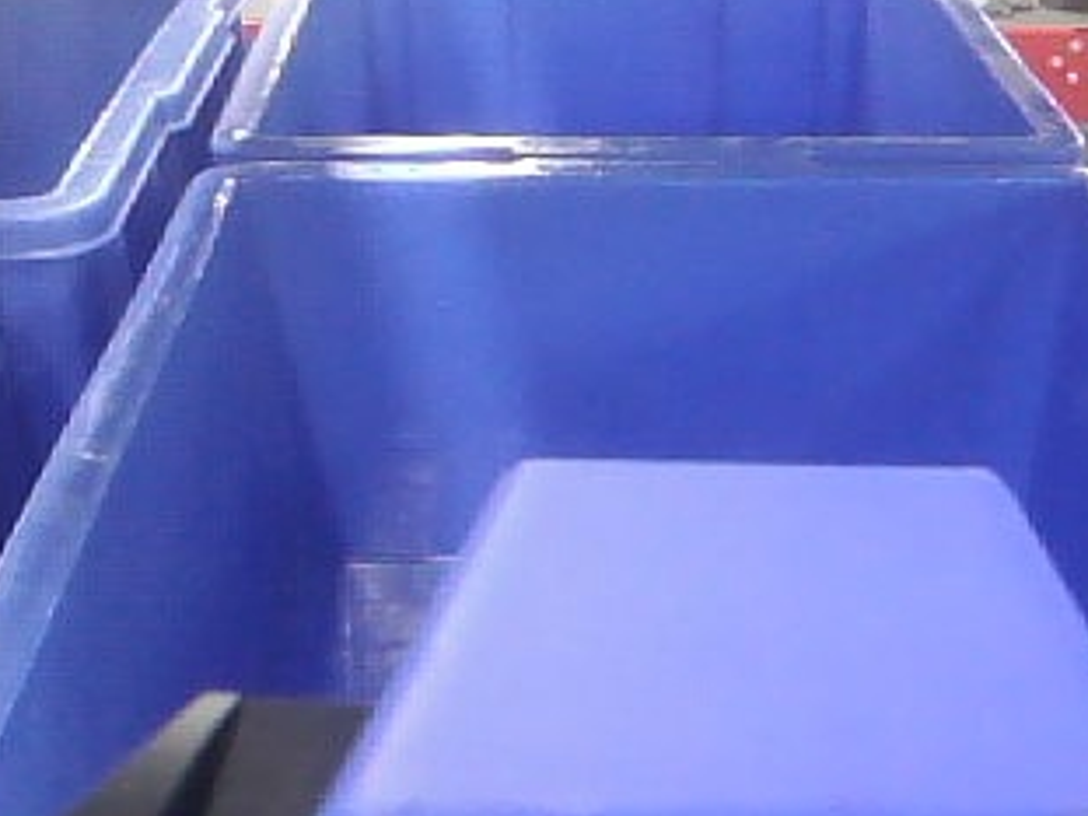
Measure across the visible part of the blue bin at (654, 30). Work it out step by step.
Actual size ≈ 34.5 cm
Edges: (269, 26), (1000, 35)
Size in the image = √((1000 − 269)² + (35 − 26)²) = 731 px
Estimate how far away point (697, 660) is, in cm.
9.8
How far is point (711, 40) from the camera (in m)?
1.09
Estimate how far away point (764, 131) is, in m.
1.10
